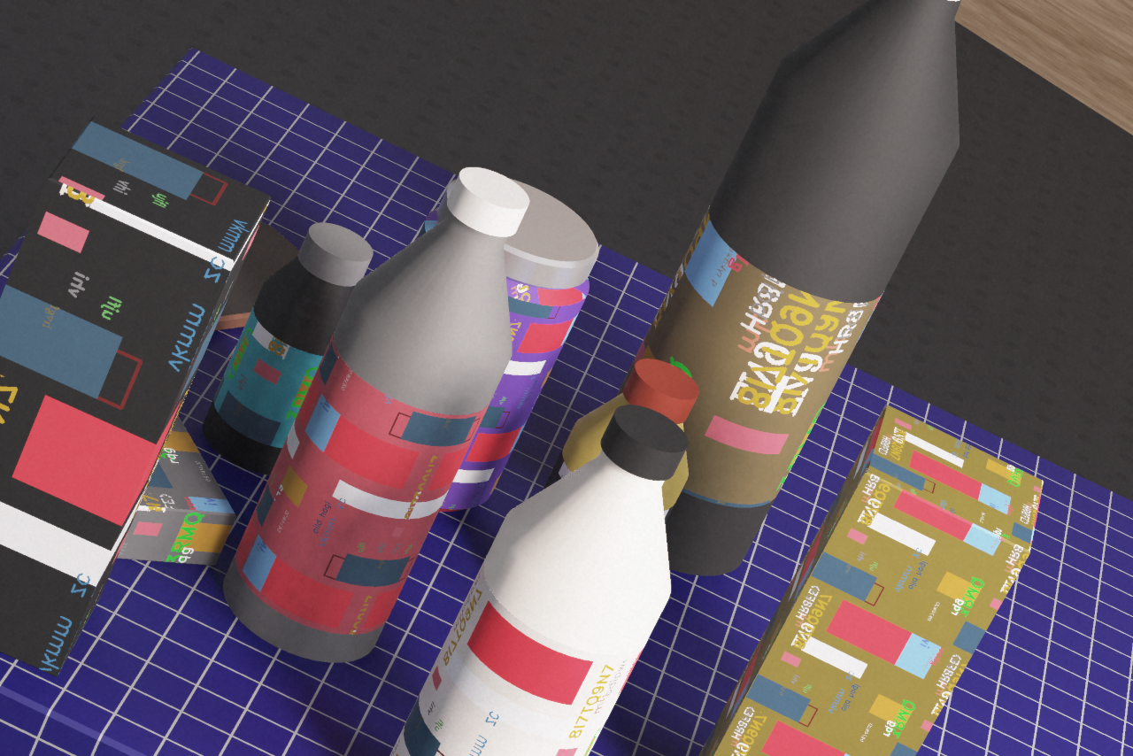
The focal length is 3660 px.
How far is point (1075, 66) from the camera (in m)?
4.343
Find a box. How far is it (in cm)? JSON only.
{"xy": [101, 364], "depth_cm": 135.8}
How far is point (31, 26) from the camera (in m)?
3.349
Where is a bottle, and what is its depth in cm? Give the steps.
Position in the image: (557, 607)
Endpoints: (482, 563), (644, 643)
Span in pixels = √((644 − 482)² + (643 − 563)²) = 181 px
Real span ≈ 6.8 cm
Distance = focal length × real span ÷ span in pixels = 3660 × 6.8 ÷ 181 = 137.5 cm
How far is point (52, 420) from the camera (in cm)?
137.0
